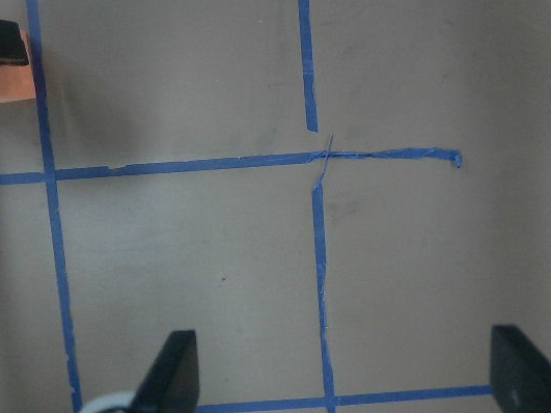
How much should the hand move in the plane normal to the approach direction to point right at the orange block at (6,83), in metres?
0.259 m to the left, then 0.100 m up
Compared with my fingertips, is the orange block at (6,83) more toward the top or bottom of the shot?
top
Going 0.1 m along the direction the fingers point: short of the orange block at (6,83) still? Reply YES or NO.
YES
